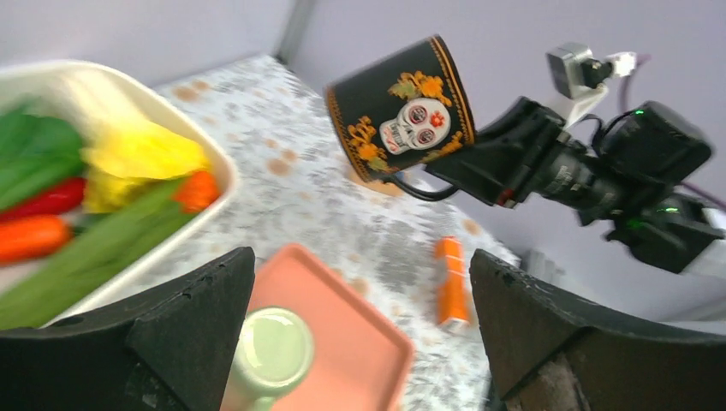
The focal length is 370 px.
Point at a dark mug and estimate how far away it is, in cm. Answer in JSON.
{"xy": [399, 110], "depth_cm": 30.5}
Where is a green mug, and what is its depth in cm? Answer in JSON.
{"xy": [276, 346], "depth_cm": 33.6}
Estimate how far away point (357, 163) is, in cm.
33.0
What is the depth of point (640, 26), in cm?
56.1
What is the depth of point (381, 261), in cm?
59.8
